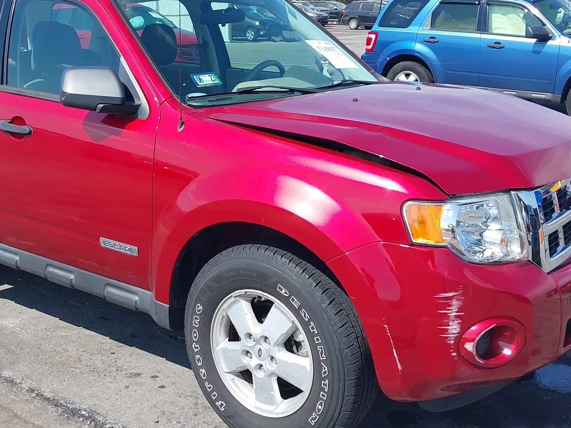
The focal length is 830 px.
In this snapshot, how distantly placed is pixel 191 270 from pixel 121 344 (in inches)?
39.9

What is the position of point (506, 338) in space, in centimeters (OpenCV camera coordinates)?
(76, 43, 295)

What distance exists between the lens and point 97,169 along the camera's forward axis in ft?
12.0

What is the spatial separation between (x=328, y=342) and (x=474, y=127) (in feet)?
3.49

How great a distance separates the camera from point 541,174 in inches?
123

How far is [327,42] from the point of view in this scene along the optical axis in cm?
462

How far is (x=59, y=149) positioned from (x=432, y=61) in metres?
9.18

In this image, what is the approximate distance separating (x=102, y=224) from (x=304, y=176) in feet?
3.74

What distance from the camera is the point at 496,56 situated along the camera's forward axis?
11.8 m

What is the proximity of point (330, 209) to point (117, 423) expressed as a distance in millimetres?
1406

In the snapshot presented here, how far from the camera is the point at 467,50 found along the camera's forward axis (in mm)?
11945

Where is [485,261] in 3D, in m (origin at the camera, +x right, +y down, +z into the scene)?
(0.68, 0.16, 2.91)

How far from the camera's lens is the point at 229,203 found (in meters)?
3.17

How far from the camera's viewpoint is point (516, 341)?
9.66ft

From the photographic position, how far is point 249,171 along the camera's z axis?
314 centimetres

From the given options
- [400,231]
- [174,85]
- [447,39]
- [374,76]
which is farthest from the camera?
[447,39]

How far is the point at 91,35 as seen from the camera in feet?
12.5

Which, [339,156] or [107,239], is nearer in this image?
[339,156]

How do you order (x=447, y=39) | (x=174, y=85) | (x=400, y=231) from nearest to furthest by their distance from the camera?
(x=400, y=231), (x=174, y=85), (x=447, y=39)

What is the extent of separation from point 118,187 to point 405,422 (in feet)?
5.28

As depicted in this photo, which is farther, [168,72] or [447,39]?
[447,39]

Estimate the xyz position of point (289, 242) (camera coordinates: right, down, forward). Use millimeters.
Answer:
(15, 112, 3241)

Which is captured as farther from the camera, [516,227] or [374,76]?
[374,76]
